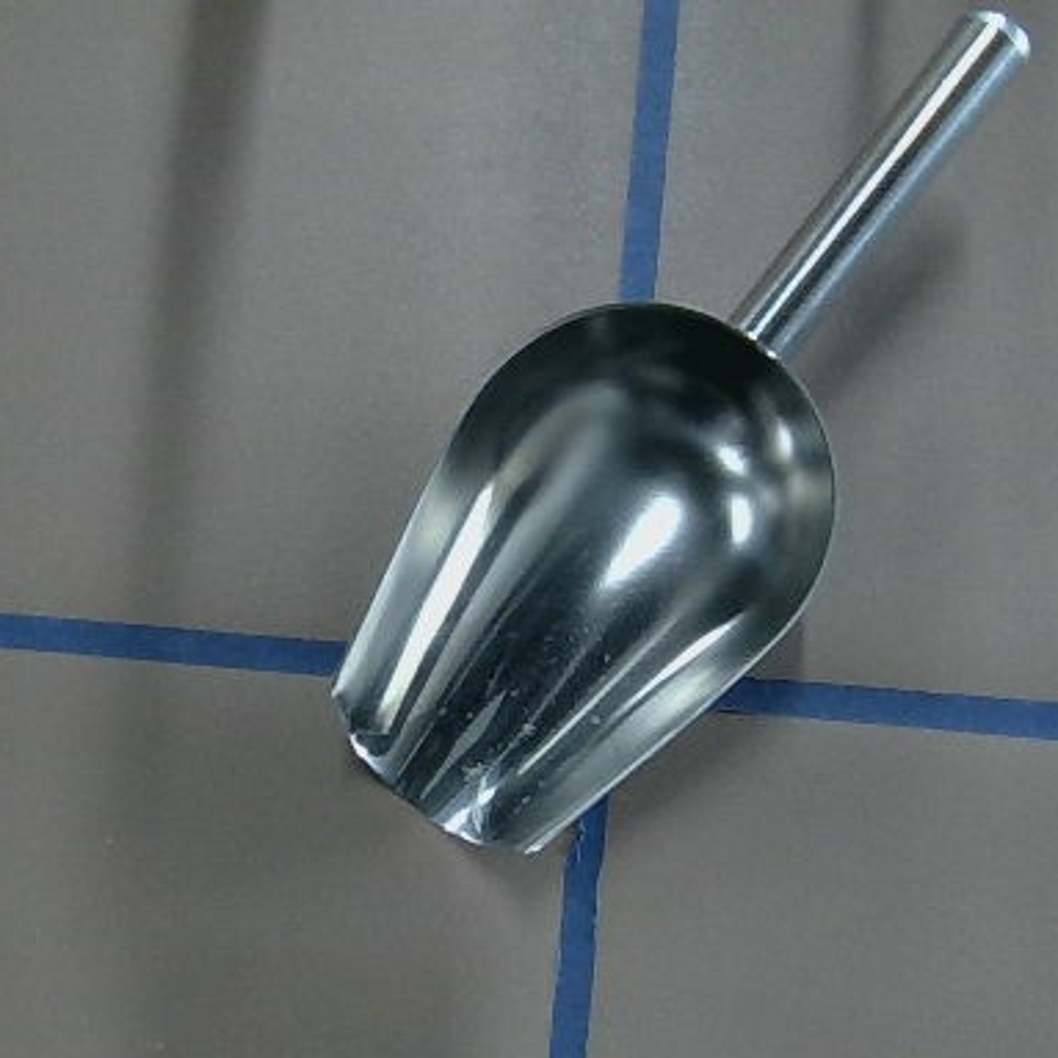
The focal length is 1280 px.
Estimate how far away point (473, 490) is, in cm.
32.9
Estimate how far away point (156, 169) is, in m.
0.38
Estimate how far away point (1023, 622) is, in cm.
34.4
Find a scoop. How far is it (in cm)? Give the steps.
Position in the image: (617, 537)
Endpoints: (605, 308), (829, 532)
Size in the image = sqrt((829 - 605)^2 + (532 - 308)^2) = 317 px
Real size: about 7.8 cm
Distance = focal length * real size / size in the image = 1280 * 7.8 / 317 = 31.5 cm
